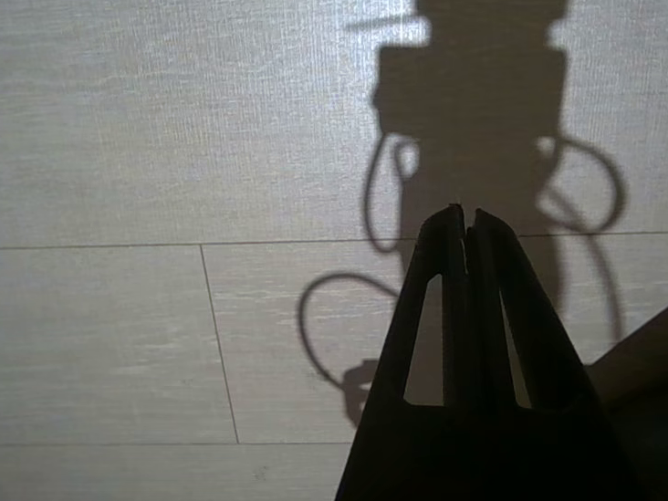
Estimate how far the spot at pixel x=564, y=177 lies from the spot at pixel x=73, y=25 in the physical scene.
36.3 cm
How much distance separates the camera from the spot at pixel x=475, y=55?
40.2 cm
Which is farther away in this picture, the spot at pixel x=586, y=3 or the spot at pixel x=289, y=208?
The spot at pixel x=289, y=208
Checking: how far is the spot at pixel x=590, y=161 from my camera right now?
41.8 cm
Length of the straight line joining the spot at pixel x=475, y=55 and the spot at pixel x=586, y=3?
8.0 cm
